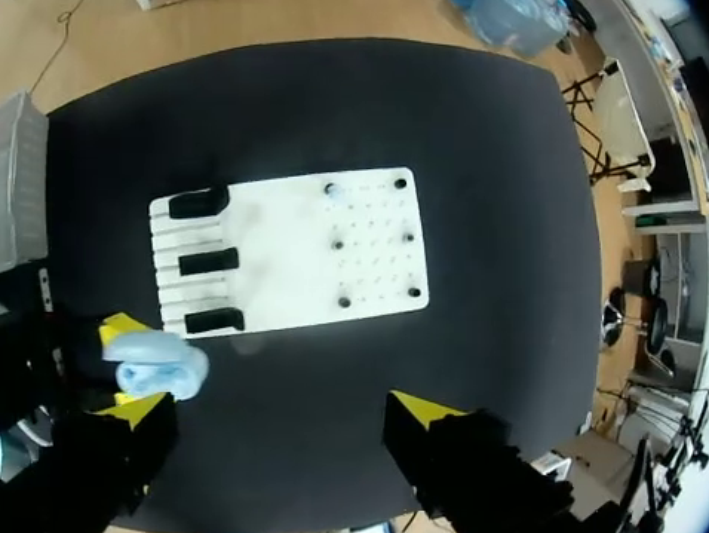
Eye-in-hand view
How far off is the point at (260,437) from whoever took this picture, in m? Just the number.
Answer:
0.322
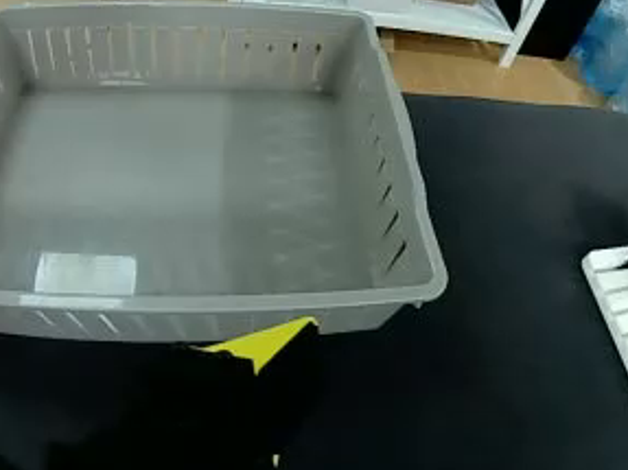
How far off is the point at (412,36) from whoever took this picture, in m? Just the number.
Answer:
1.720
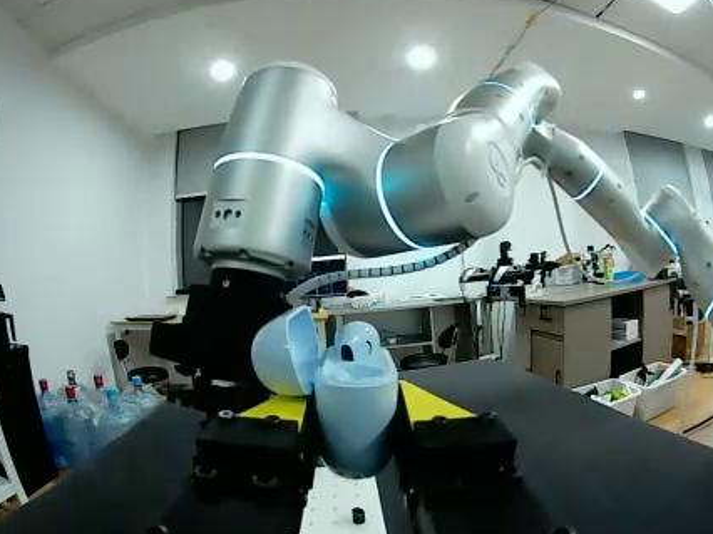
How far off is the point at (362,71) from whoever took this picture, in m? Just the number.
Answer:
2.330
